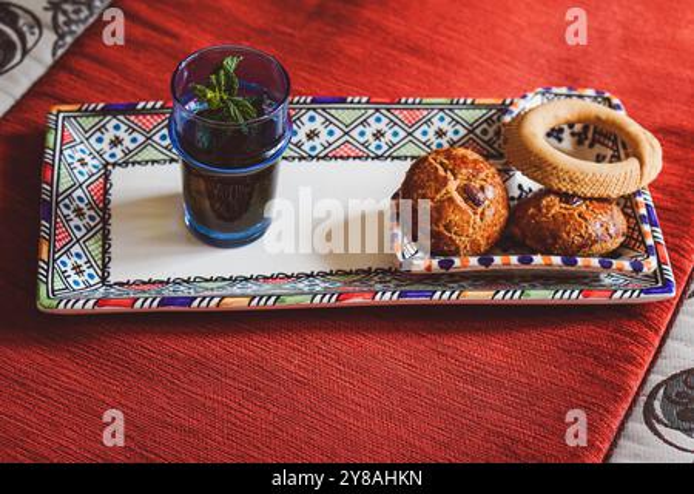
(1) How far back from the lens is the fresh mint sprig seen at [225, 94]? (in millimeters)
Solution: About 702 mm
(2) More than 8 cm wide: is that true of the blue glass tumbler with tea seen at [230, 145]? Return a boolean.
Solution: False
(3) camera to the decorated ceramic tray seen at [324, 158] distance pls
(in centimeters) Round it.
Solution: About 80 cm
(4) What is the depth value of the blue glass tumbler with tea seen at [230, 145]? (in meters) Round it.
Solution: About 0.70 m
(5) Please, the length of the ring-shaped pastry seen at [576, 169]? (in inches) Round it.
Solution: About 4 in
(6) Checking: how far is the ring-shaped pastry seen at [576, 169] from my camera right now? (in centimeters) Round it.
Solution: About 75 cm
